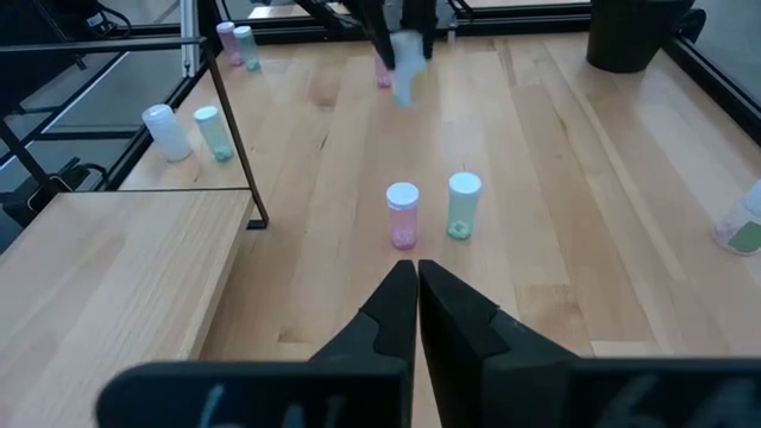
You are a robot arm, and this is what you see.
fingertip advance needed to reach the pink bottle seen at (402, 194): 20.5 centimetres
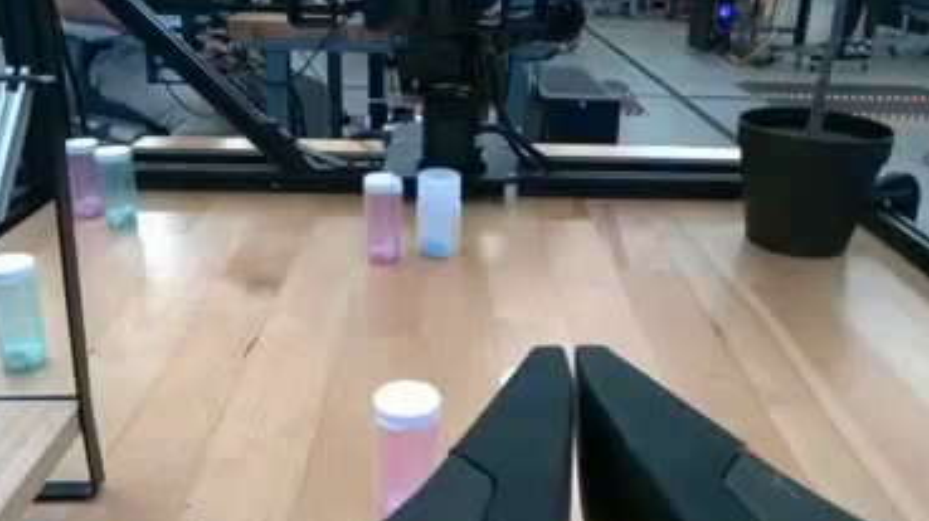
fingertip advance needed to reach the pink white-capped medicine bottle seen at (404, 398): 18.9 centimetres
